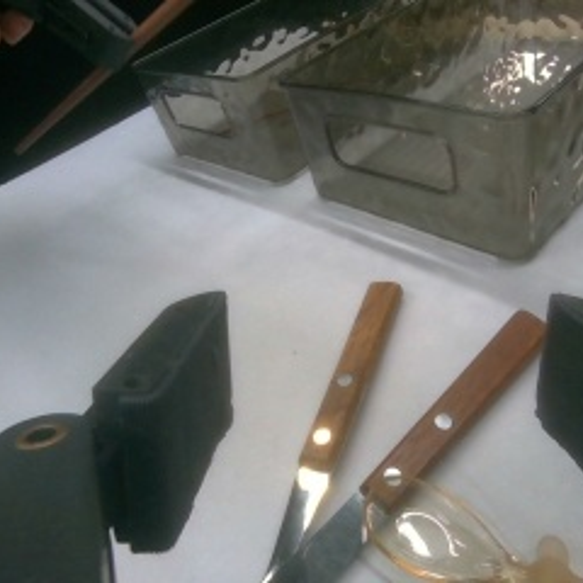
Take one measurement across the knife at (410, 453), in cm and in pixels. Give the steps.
Physical size: about 1.3 cm
Opposite edges: (398, 443), (427, 469)
Apparent size = sqrt((427 - 398)^2 + (469 - 443)^2) = 39 px
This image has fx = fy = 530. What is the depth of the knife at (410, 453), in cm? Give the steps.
Distance = focal length * physical size / apparent size = 530 * 1.3 / 39 = 17.7 cm
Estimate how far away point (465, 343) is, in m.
0.224
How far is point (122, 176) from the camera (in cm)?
44.6
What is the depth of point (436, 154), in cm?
29.2
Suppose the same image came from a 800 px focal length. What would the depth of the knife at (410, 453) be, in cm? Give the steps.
Distance = focal length * physical size / apparent size = 800 * 1.3 / 39 = 26.7 cm
